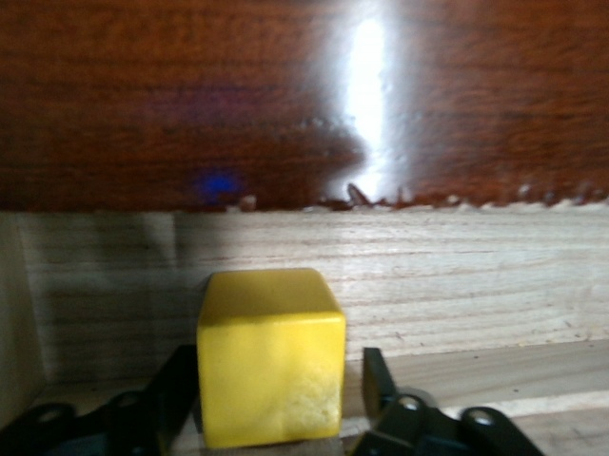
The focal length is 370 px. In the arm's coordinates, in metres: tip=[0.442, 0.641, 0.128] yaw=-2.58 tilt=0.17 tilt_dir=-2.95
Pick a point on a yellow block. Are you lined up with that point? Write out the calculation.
Yellow block: pixel (272, 366)
Where the gripper would land: (282, 363)
Offset right in the picture: about -0.007 m
Offset up in the picture: about 0.020 m
Picture right, in the arm's axes = (cos(yaw), sin(yaw)) = (cos(-2.58), sin(-2.58)) = (-0.846, -0.533)
Picture up, in the arm's axes = (-sin(yaw), cos(yaw)) = (0.533, -0.846)
Move = offset right * picture right + offset up * picture up = -0.007 * (-0.846, -0.533) + 0.020 * (0.533, -0.846) = (0.017, -0.013) m
New position = tip + move = (0.442, 0.641) + (0.017, -0.013) = (0.459, 0.628) m
Distance to move = sqrt(0.017^2 + (-0.013)^2) = 0.021 m
Lined up (within 0.02 m)? 0.021 >= 0.02, so no
